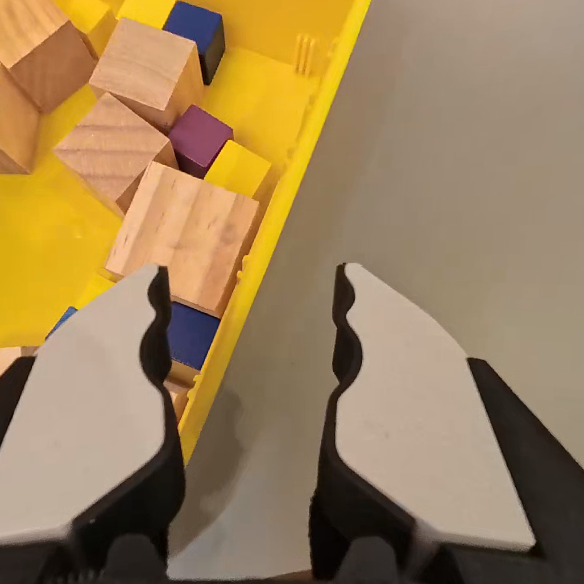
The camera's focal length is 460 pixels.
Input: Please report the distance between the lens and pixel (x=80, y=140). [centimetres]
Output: 20.4 cm
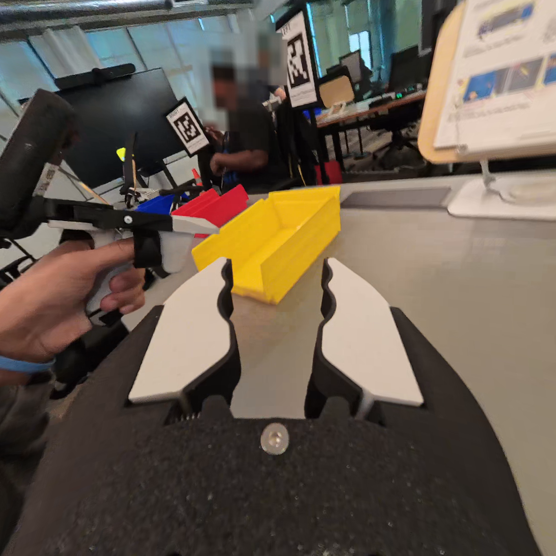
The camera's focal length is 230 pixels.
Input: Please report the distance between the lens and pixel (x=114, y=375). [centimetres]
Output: 6.5 cm
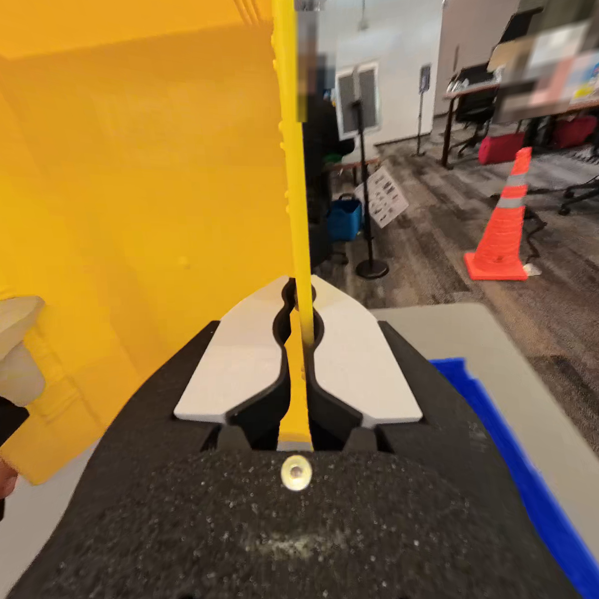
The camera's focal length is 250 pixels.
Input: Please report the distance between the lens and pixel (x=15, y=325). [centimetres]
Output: 15.3 cm
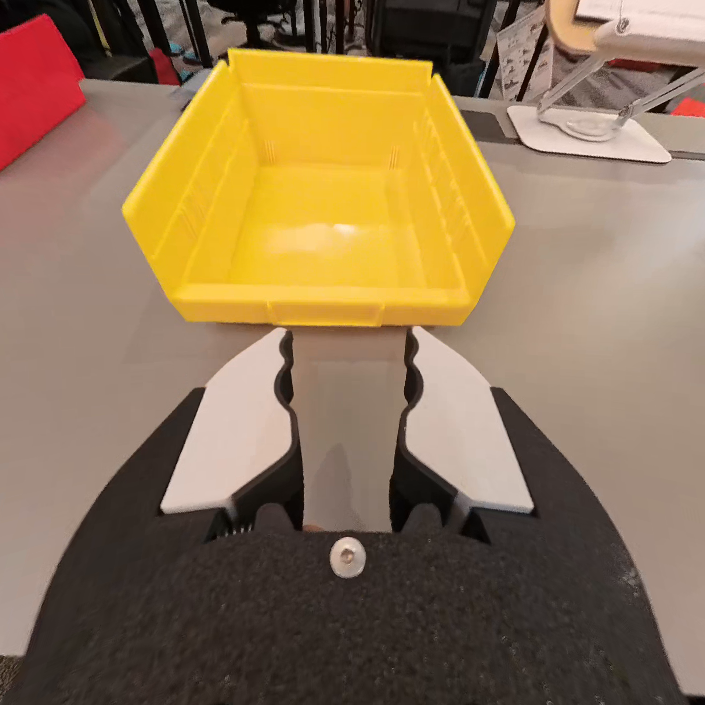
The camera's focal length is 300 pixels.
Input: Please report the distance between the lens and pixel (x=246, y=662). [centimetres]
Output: 3.9 cm
